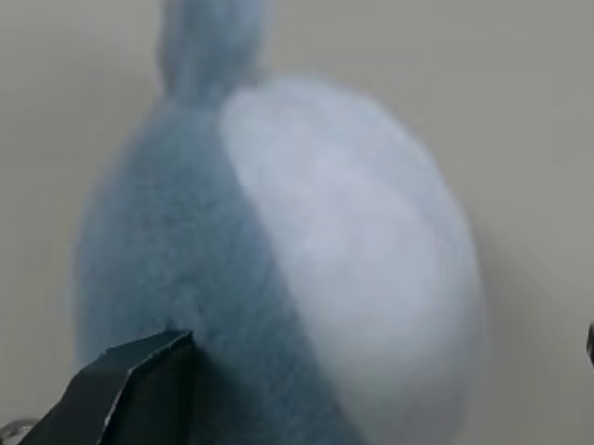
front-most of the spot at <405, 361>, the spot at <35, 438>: the spot at <35, 438>
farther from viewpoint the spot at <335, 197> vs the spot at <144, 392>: the spot at <335, 197>
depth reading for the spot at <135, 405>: 7.3cm
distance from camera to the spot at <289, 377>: 9.3cm
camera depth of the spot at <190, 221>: 9.7cm
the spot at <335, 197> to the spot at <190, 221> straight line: 2.0cm
